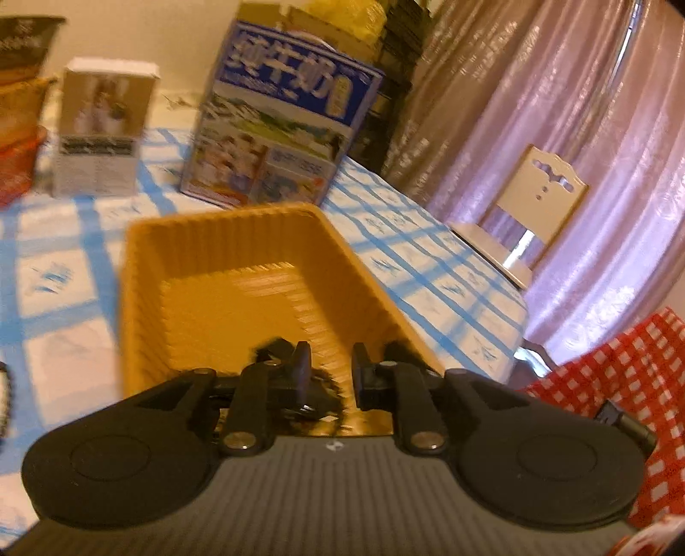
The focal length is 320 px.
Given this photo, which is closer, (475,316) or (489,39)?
(475,316)

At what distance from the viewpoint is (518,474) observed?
0.141 feet

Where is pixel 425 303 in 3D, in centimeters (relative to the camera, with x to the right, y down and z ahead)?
(14.7, 5.3, 49.2)

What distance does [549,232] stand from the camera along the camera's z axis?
1244mm

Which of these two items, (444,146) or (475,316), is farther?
(444,146)

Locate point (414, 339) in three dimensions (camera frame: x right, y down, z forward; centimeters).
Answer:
(6.4, 5.4, 23.8)

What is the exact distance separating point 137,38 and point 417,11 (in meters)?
1.51

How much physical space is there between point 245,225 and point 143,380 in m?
0.20

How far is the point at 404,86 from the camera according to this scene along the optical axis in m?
1.64

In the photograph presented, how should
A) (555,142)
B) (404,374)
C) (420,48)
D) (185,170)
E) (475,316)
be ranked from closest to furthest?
(404,374) → (185,170) → (475,316) → (555,142) → (420,48)

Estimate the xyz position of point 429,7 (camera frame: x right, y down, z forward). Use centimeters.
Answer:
(59.8, -163.1, 140.3)

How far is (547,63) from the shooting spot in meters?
1.09

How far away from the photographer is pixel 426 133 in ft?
5.47

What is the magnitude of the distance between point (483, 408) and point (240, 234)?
11.91 inches

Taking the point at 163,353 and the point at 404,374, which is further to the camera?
the point at 163,353

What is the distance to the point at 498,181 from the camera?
145.0 centimetres

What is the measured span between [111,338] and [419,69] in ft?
6.64

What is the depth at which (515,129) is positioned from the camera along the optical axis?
1334 mm

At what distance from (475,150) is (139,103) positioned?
160.3cm

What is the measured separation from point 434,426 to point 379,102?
72.72 inches

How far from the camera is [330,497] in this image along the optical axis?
0.04 meters

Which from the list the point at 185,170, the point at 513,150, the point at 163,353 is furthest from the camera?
the point at 513,150

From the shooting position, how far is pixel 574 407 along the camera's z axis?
62.3 centimetres
